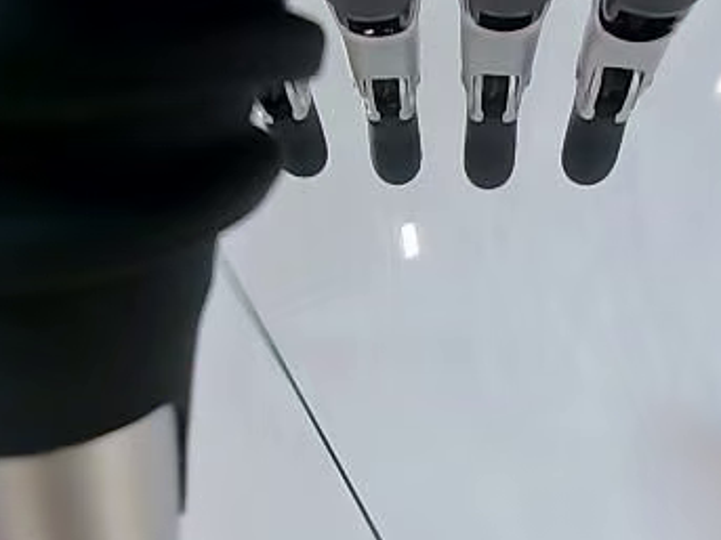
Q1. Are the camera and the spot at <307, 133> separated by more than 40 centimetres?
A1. No.

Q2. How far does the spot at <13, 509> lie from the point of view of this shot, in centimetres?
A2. 7.2 centimetres.

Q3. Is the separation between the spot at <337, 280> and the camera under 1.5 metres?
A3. Yes.

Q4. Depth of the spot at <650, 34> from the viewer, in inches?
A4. 5.2 inches.

